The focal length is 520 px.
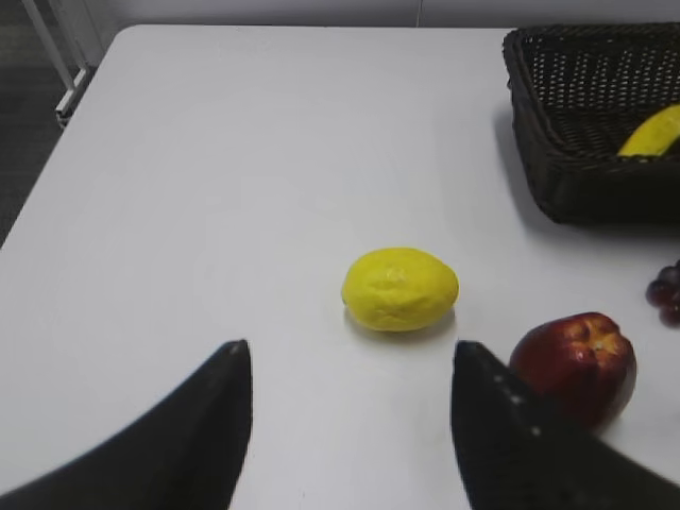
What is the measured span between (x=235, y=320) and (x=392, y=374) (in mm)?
126

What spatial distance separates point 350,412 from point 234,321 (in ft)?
0.371

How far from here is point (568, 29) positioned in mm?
504

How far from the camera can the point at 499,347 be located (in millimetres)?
384

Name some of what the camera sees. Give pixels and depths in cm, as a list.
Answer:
- basket [596,186]: 40.8 cm

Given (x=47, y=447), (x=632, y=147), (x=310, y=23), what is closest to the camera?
(x=47, y=447)

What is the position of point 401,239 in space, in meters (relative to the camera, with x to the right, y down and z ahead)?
(0.050, 0.000, 0.450)

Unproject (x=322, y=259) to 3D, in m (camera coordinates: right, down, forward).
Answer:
(-0.018, 0.017, 0.436)

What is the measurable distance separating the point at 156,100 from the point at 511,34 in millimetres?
375

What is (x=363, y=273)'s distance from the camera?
1.193 ft

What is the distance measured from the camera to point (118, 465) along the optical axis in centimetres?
7.0

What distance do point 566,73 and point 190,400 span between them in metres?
0.535

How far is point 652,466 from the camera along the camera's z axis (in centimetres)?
33.1

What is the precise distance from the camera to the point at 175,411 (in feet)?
0.280

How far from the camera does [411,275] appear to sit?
1.162 feet

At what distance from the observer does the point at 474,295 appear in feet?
1.354

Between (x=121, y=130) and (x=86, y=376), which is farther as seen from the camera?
(x=121, y=130)

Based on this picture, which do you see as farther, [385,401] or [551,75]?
[551,75]
